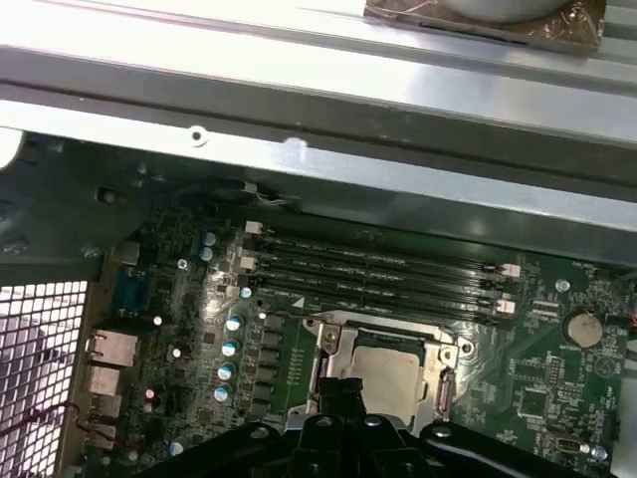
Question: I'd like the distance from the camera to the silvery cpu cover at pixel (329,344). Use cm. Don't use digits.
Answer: Twenty-three centimetres

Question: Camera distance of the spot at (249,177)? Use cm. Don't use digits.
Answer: Eighteen centimetres

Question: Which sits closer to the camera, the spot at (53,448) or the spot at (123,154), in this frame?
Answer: The spot at (123,154)

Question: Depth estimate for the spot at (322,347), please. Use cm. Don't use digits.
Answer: Twenty-three centimetres

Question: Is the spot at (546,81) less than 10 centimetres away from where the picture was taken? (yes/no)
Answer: No

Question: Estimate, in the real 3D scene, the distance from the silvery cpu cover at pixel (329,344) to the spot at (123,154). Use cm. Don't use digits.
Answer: Fifteen centimetres

